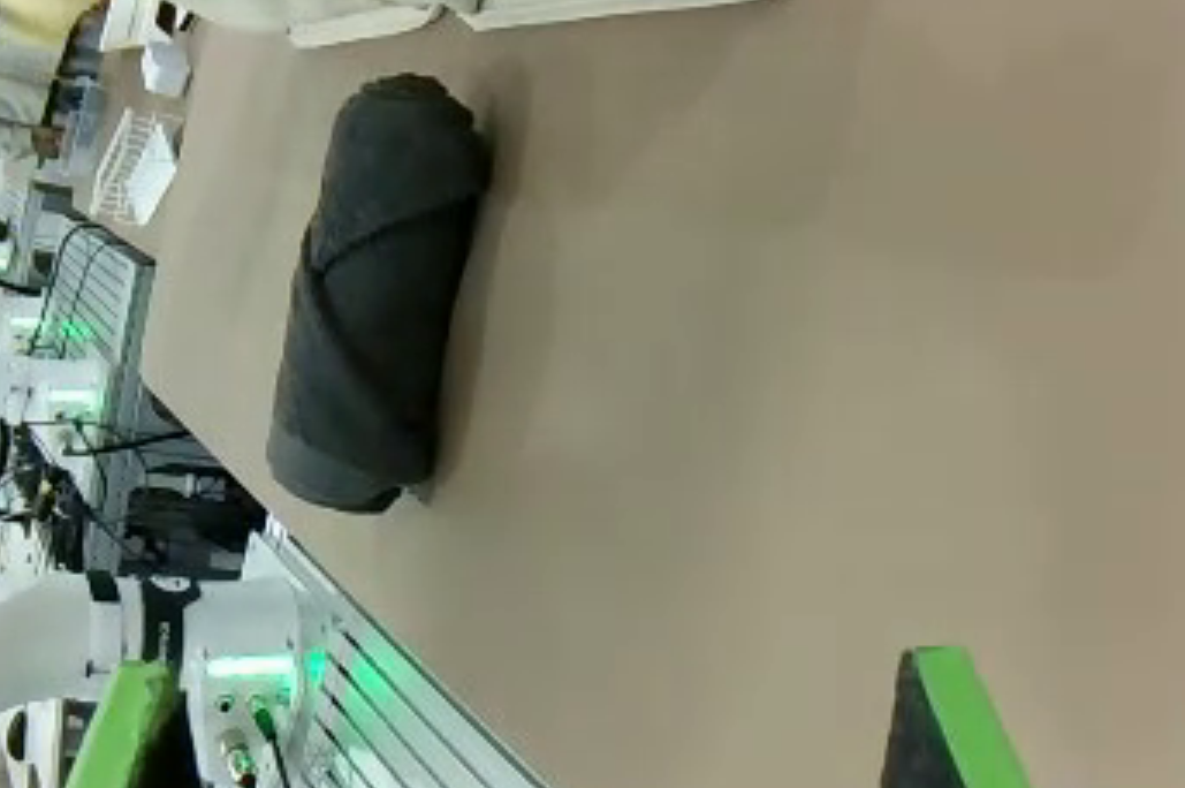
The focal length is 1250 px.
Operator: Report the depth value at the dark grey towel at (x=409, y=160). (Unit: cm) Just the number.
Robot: 57.2
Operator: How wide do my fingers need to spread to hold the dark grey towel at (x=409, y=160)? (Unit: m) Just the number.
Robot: 0.077
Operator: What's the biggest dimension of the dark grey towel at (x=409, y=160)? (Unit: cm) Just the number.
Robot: 21.0
